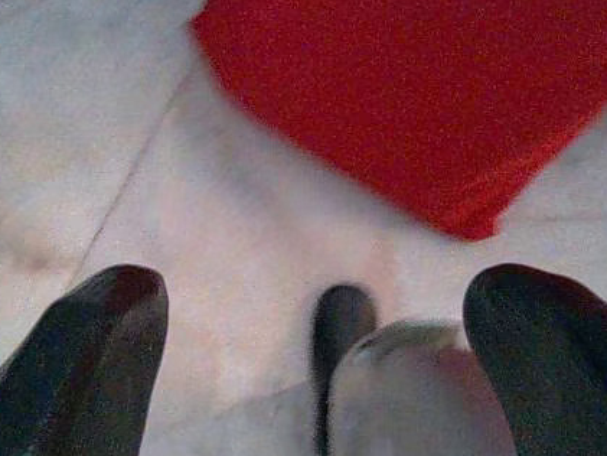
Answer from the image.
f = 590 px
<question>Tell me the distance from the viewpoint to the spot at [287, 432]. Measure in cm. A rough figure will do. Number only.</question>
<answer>61</answer>
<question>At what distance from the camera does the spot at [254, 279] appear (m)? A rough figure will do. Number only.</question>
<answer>0.63</answer>
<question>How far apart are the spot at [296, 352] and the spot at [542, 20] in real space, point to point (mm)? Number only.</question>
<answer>390</answer>
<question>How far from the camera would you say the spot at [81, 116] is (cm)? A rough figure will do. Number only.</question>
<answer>64</answer>
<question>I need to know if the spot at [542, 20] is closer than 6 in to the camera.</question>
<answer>no</answer>
